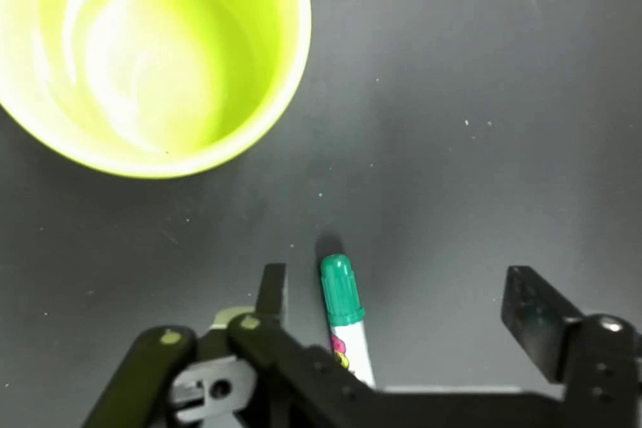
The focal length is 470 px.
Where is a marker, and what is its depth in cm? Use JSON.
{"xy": [345, 311], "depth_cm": 23.4}
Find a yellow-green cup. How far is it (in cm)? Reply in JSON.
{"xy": [147, 83], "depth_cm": 20.8}
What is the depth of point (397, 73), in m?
0.231
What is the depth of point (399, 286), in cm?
24.9
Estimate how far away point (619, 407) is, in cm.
8.3
